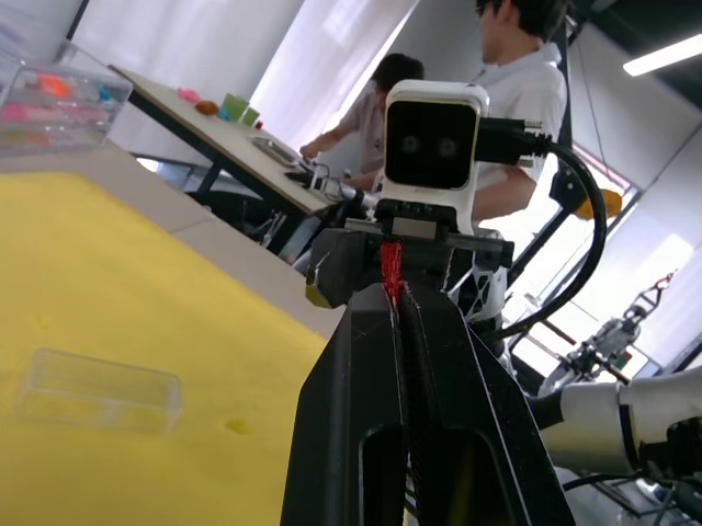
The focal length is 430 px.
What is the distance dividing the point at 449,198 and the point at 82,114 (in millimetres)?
603

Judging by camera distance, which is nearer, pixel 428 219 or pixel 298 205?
pixel 428 219

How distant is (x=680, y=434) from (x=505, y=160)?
0.735ft

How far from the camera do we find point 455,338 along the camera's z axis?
0.07 meters

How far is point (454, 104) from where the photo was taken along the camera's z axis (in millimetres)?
198

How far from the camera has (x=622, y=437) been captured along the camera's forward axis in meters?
0.31

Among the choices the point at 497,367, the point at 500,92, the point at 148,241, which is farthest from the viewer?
the point at 500,92

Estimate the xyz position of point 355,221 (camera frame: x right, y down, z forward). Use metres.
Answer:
(0.003, -0.020, 0.215)

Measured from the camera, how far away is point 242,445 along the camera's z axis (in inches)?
12.79

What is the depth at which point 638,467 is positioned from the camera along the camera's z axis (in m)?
0.30

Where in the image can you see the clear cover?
[97,389]

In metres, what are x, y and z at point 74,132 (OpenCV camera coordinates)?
(-0.394, -0.185, 0.607)

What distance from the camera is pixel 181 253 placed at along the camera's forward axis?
0.54m

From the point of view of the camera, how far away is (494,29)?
101.5 centimetres

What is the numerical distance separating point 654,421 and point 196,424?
32.3cm

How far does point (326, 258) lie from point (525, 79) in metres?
0.97

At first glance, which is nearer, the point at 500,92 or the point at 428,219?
the point at 428,219

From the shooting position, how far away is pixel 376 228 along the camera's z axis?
211 millimetres
